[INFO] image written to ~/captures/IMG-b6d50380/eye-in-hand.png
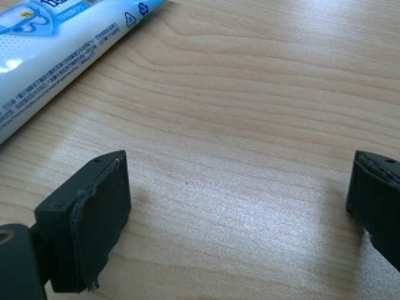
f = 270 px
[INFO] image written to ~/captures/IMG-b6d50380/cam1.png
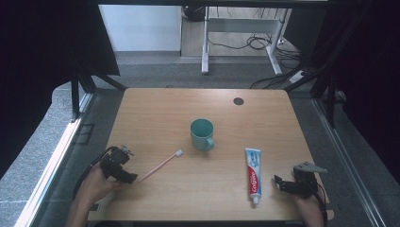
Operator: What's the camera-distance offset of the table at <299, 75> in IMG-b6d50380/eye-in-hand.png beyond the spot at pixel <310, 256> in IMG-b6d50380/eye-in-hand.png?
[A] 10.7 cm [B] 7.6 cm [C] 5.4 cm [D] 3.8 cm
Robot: D
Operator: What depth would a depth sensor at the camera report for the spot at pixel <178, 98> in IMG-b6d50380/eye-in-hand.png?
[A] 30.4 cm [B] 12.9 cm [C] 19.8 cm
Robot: B
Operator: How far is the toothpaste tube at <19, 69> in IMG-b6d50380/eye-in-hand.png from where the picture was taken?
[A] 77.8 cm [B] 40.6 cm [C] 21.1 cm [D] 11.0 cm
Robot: D
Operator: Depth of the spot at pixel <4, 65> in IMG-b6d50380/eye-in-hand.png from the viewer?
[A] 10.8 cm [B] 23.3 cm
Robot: A
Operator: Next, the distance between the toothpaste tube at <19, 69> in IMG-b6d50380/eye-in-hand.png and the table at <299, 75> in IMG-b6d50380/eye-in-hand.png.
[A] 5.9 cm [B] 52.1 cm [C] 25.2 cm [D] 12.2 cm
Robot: D
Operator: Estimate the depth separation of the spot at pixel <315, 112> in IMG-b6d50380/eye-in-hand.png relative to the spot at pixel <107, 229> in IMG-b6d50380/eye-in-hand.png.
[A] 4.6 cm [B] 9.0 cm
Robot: A
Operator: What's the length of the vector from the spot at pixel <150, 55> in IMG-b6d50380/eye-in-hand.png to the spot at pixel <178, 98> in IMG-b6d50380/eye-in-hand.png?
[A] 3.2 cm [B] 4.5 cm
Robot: A
